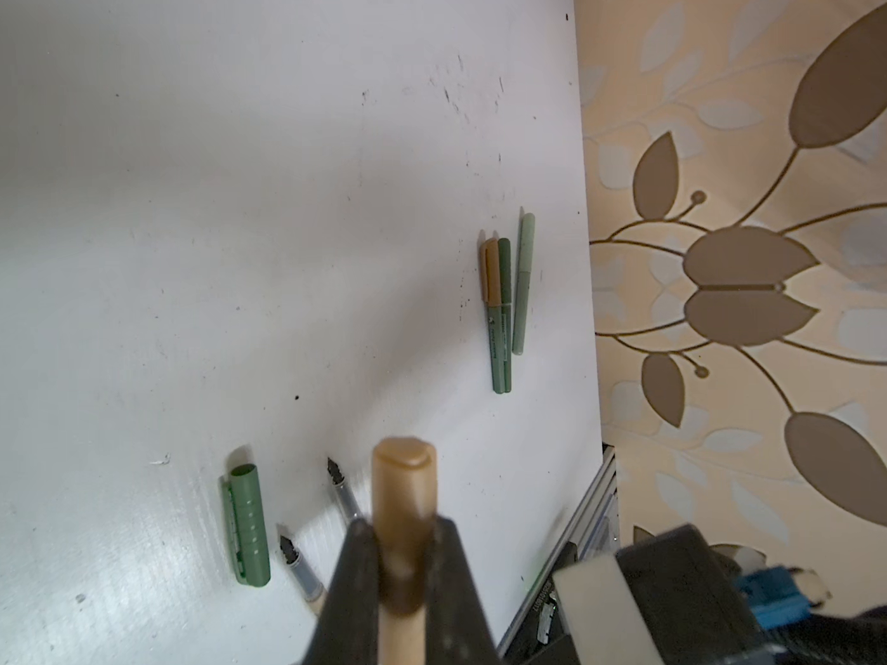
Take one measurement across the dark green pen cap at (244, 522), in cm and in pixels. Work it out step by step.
Physical size: about 5.9 cm
Opposite edges: (237, 466), (253, 586)
Size in pixels = sqrt((253 - 237)^2 + (586 - 466)^2) = 121 px
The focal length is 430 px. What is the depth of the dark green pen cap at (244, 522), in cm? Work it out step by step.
Depth = focal length * physical size / size in pixels = 430 * 5.9 / 121 = 21.0 cm
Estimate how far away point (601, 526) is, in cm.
66.7
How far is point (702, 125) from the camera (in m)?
0.554
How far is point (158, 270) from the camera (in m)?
0.188
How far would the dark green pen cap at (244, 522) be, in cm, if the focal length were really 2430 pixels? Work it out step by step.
Depth = focal length * physical size / size in pixels = 2430 * 5.9 / 121 = 118.5 cm
